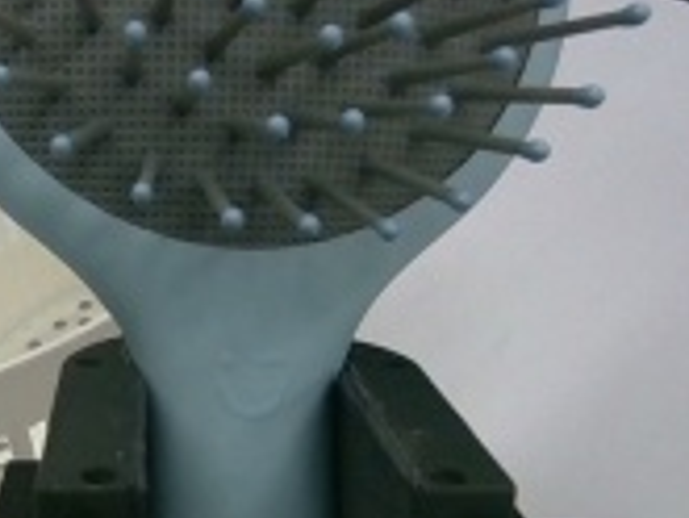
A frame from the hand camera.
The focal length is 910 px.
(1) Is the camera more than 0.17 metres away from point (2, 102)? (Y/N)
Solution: N
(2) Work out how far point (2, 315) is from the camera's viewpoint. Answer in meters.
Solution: 0.283 metres
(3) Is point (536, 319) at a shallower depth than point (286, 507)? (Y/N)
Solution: N
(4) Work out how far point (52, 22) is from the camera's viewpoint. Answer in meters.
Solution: 0.082 metres
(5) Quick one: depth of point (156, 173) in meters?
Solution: 0.085 metres
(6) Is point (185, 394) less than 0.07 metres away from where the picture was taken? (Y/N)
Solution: N
